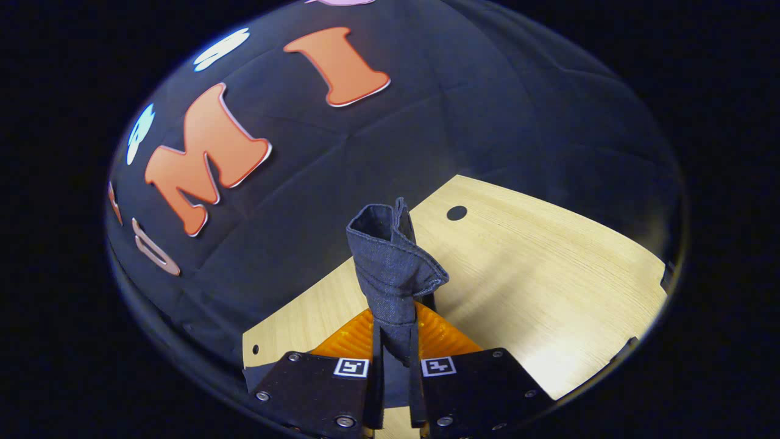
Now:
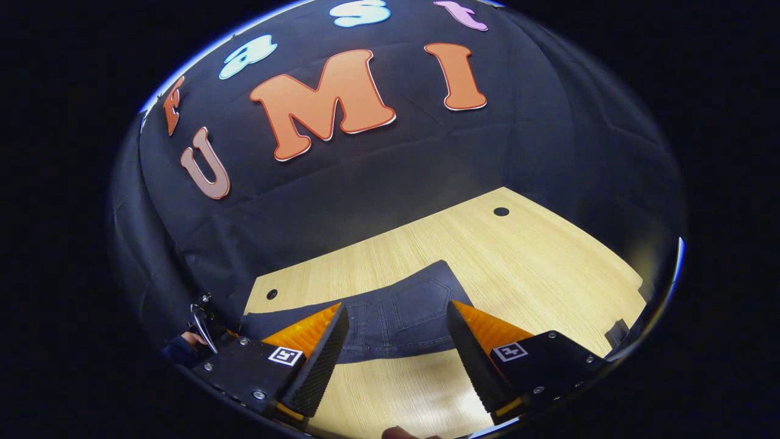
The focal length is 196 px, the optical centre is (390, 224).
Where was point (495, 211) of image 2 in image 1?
[448, 214]
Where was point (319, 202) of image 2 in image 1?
[249, 262]
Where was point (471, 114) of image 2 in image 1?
[373, 101]
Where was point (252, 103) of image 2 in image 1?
[149, 186]
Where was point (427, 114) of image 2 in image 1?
[312, 126]
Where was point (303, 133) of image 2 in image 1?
[195, 203]
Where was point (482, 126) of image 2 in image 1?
[395, 111]
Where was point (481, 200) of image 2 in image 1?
[431, 203]
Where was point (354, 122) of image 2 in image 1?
[231, 173]
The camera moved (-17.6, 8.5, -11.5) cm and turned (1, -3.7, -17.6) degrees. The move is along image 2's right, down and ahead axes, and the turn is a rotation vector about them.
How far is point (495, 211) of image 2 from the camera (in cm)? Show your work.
In image 1: (448, 214)
Lens distortion: too large to triangulate
Depth by eye ≈ 63.2 cm
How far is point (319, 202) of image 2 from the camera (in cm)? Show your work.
In image 1: (249, 262)
Lens distortion: too large to triangulate
Depth by eye ≈ 59.1 cm
